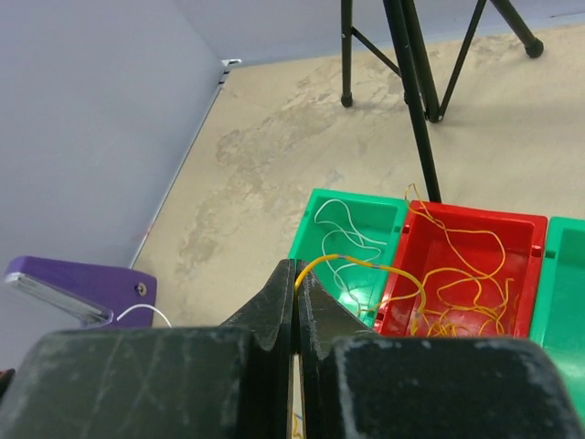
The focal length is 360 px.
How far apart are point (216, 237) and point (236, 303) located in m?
0.128

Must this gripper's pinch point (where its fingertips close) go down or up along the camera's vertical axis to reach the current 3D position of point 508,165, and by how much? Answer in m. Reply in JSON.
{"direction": "up", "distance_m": 0.088}

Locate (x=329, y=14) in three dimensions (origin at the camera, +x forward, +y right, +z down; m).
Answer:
(0.615, 0.051, -0.364)

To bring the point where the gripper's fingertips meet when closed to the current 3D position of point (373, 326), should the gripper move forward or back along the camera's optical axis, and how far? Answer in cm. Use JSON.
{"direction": "forward", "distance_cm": 18.5}

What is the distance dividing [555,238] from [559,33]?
1.067 feet

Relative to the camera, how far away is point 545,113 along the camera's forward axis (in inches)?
16.53

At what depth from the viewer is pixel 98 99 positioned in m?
0.639

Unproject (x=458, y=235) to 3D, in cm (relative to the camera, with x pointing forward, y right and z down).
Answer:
(36.8, 16.3, 1.1)

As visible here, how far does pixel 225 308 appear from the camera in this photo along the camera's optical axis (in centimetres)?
52.4

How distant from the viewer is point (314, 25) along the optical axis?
64.8 cm

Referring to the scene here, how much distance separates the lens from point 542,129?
1.360 feet

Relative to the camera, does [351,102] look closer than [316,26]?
Yes

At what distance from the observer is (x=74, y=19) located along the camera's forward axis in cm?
59.1

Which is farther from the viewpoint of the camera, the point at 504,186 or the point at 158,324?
the point at 158,324

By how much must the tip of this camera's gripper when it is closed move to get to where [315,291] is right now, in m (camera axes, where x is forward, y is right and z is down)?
(-0.045, 0.006, 0.001)

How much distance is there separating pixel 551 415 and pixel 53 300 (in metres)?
0.595

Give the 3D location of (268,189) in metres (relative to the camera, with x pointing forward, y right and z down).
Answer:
(0.582, -0.051, -0.057)

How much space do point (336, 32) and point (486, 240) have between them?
1.567 ft

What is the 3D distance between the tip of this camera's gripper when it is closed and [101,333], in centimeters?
11.7

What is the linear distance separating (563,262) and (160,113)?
724 millimetres

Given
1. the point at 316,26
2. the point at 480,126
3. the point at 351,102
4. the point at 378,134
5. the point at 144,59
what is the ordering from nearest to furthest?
1. the point at 480,126
2. the point at 378,134
3. the point at 351,102
4. the point at 316,26
5. the point at 144,59

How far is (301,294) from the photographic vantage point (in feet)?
0.339

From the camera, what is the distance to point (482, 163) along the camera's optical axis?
432 mm

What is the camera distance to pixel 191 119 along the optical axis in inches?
31.66

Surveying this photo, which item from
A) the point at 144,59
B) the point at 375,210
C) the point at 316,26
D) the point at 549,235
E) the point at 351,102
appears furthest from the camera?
the point at 144,59

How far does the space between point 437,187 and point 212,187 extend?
0.404 meters
